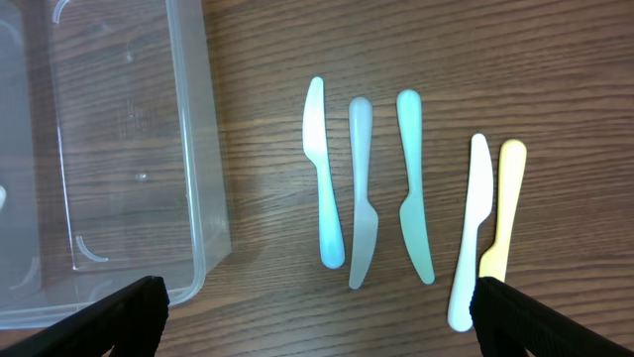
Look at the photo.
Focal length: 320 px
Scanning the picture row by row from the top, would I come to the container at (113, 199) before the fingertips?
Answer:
yes
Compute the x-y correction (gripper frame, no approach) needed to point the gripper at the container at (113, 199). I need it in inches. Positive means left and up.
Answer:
[7.8, -3.1]
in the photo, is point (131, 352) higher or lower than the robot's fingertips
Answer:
lower
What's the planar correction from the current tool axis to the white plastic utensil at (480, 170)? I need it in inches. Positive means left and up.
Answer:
[-5.9, -1.7]
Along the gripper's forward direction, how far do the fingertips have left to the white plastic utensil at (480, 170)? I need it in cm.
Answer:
19.5
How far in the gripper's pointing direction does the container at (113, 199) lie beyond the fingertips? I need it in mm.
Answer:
203
